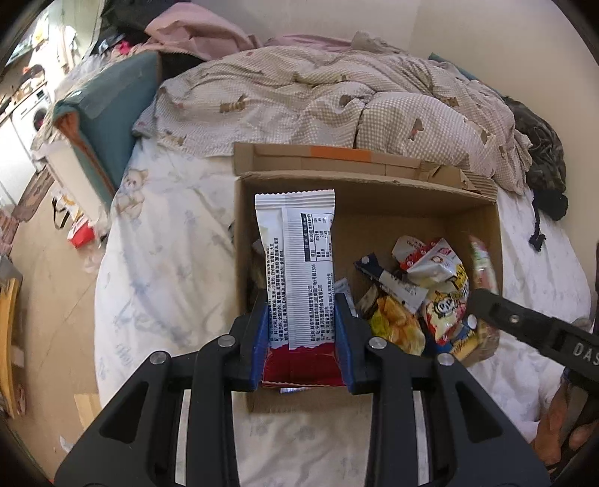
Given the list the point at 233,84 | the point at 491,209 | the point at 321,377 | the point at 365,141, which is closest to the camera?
the point at 321,377

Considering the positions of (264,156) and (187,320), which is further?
(264,156)

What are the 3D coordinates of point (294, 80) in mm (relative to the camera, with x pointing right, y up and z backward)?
(-15, 393, -469)

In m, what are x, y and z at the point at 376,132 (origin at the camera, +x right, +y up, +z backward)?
(0.143, 0.205, -0.387)

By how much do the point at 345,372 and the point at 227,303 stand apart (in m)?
0.220

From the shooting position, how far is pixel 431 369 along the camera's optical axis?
0.063 m

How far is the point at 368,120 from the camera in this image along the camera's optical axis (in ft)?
1.274

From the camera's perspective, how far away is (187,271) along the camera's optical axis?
0.923 feet

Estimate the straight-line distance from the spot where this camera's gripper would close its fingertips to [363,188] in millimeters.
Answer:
109

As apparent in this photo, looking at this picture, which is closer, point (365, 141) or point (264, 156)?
point (264, 156)

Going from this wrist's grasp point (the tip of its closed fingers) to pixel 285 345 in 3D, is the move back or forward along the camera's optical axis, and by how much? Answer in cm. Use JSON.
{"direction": "back", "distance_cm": 3.0}

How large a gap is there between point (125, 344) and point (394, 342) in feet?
1.023

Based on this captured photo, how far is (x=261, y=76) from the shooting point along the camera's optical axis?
0.468m

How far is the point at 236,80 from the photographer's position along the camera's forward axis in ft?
1.484

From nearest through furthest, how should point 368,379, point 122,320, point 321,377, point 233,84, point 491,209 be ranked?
point 368,379 → point 321,377 → point 491,209 → point 122,320 → point 233,84

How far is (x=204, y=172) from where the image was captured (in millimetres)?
387

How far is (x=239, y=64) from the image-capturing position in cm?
45.0

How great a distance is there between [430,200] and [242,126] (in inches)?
15.98

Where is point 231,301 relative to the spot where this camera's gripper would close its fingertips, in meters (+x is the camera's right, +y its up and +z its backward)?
(-0.084, -0.039, -0.134)

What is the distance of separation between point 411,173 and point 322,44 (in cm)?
115.5

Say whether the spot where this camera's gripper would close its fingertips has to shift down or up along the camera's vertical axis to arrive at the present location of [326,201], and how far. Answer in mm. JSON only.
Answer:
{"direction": "up", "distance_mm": 55}

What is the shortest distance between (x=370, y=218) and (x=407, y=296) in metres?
0.107

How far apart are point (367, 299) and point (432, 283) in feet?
0.259

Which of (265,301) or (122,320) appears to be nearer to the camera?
(265,301)

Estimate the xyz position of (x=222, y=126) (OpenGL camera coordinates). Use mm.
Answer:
(-173, 251, -446)

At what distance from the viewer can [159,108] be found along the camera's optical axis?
44.7cm

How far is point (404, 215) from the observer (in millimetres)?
279
